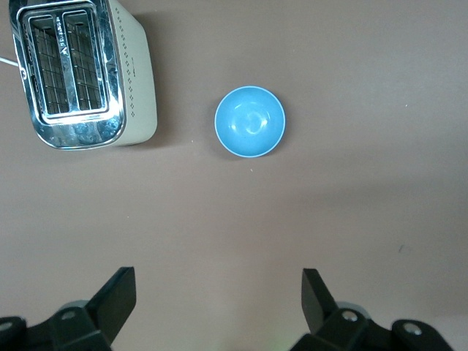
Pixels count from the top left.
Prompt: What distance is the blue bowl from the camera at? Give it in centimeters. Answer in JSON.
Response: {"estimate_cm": 57.2}

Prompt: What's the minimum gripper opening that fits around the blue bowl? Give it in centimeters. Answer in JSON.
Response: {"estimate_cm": 13.5}

